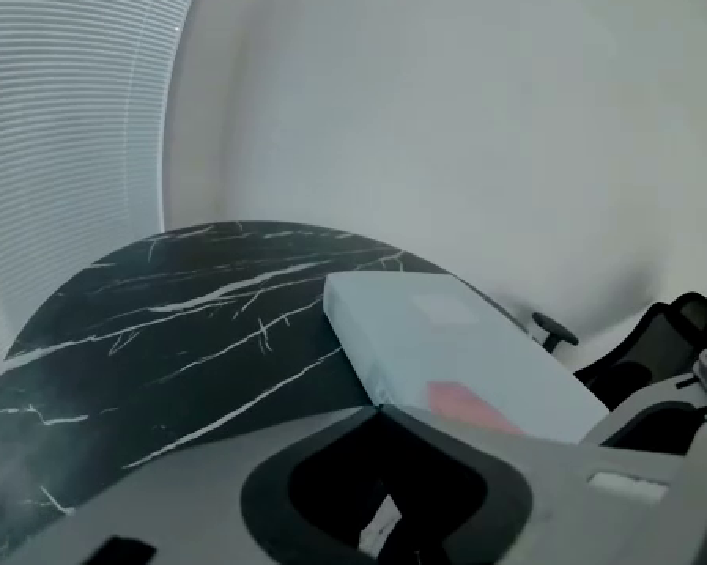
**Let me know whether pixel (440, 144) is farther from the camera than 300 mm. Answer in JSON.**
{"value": true}

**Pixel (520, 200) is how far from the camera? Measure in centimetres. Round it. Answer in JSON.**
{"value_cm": 68}

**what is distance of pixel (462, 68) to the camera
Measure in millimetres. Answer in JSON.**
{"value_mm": 581}

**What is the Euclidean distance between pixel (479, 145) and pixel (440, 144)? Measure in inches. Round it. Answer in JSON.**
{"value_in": 5}

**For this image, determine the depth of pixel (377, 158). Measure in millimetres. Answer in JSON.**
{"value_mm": 810}

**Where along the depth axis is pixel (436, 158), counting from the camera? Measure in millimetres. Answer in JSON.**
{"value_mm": 734}

